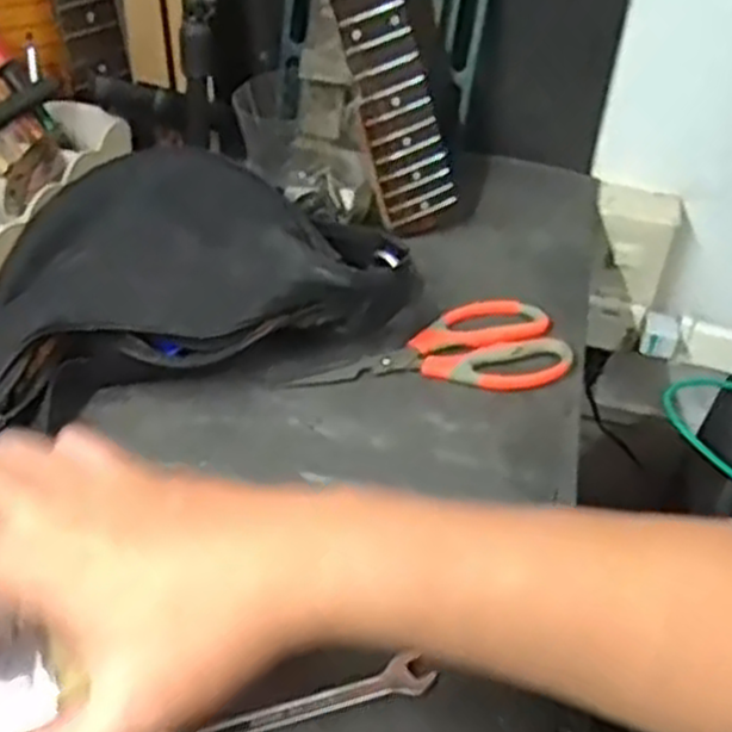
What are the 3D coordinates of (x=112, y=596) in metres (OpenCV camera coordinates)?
(-0.093, 0.085, 0.340)

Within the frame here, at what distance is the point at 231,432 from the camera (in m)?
0.577

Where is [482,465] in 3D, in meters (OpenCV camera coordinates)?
(0.068, 0.059, 0.555)

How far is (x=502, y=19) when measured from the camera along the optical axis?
2.578 feet

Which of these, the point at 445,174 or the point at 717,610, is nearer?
the point at 717,610

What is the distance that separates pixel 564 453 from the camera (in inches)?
22.52

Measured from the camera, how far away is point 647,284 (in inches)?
32.81

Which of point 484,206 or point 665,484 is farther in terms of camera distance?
point 665,484

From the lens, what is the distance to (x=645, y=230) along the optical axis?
2.656 ft

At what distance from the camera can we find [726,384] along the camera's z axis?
828 millimetres

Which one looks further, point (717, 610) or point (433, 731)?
point (433, 731)

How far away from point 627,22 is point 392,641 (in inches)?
24.36

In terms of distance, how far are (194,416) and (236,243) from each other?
0.367 feet

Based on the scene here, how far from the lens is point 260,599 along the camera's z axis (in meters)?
0.340

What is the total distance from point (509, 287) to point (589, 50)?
232 millimetres

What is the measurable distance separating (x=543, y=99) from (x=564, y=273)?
190 mm

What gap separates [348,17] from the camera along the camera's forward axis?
2.282 ft

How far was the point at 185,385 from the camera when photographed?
0.591 m

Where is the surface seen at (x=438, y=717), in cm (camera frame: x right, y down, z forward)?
(3.3, 16.0, 42.5)

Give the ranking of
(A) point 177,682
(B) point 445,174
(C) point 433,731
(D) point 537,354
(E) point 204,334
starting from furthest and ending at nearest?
(B) point 445,174
(D) point 537,354
(E) point 204,334
(C) point 433,731
(A) point 177,682

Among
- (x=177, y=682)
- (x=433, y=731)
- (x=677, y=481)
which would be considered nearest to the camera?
(x=177, y=682)

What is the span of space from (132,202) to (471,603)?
1.284ft

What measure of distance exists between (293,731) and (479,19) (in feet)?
1.886
